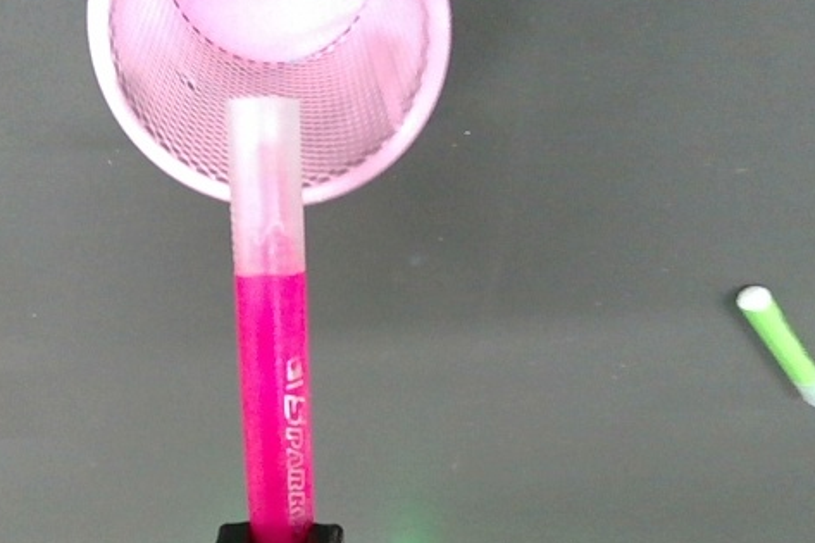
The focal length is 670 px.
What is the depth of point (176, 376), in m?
0.387
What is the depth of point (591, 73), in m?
0.276
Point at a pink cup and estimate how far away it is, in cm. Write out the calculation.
Pixel: (138, 109)
Endpoints: (92, 62), (448, 62)
Span in pixels = 448 - 92 = 356 px
Real span ≈ 9.1 cm
Distance = focal length * real span / span in pixels = 670 * 9.1 / 356 = 17.1 cm
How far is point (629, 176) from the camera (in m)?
0.312
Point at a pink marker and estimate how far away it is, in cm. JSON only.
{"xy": [273, 418], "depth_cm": 14.5}
